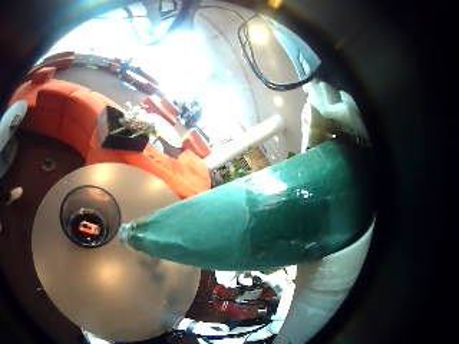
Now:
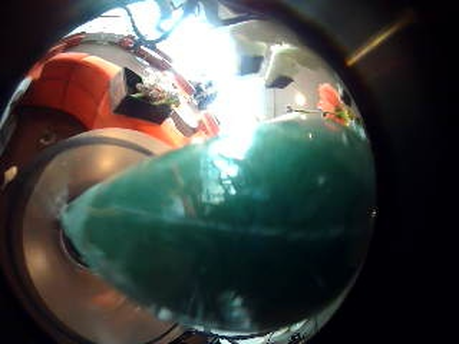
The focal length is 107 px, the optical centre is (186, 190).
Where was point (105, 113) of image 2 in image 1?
[95, 148]
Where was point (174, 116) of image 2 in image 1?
[158, 141]
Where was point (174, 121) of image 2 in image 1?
[162, 143]
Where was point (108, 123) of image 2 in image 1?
[98, 157]
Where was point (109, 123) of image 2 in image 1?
[99, 157]
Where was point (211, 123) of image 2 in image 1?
[197, 140]
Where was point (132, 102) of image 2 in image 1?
[114, 139]
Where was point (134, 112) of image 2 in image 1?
[117, 146]
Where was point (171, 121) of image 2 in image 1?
[159, 143]
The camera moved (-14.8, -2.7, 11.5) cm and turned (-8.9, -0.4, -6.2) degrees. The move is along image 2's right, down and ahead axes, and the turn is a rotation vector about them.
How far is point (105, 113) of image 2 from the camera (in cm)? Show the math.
In image 1: (95, 148)
Lens distortion: too large to triangulate
Depth ≈ 43.0 cm
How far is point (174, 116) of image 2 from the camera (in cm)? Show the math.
In image 1: (158, 141)
Lens distortion: too large to triangulate
Depth ≈ 209.1 cm
